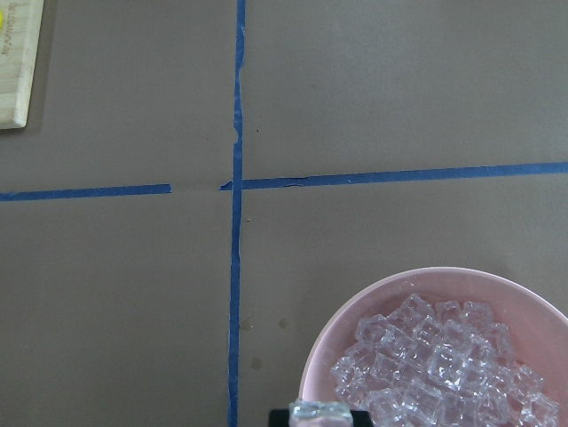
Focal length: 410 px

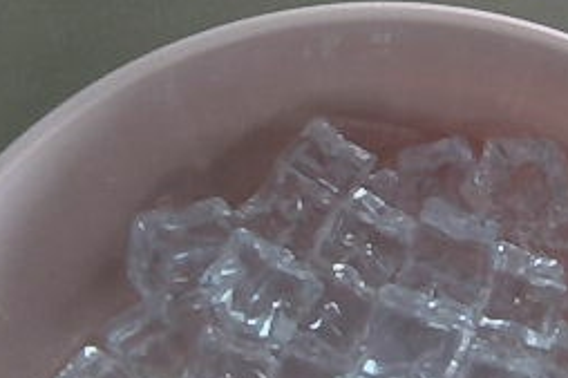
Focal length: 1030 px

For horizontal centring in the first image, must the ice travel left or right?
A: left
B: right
A
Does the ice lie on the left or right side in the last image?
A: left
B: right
A
